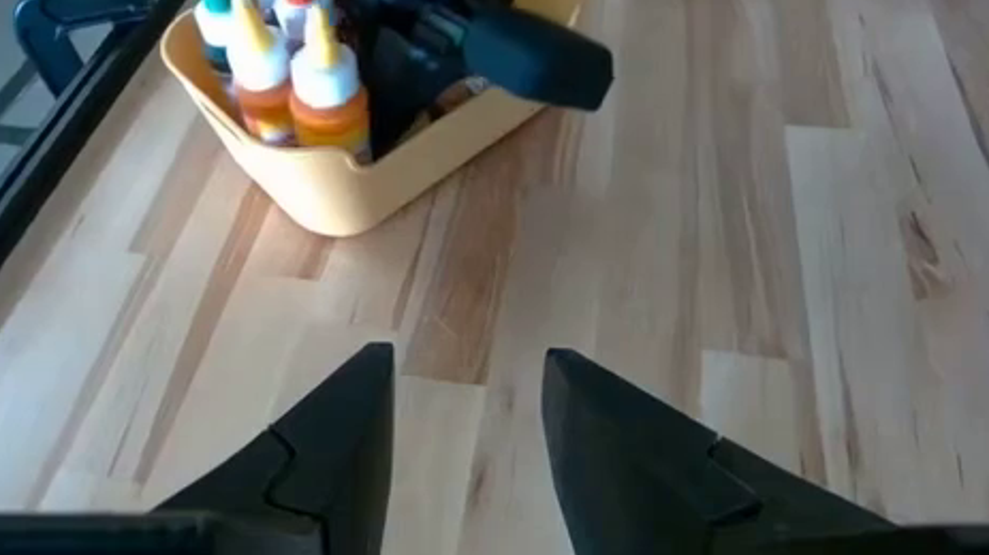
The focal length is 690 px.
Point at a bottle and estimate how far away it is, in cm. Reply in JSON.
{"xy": [332, 116], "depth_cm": 29.8}
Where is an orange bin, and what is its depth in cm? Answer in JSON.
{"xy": [336, 193], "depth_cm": 32.2}
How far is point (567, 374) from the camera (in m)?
0.09
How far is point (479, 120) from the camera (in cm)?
35.5
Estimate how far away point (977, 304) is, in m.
0.29
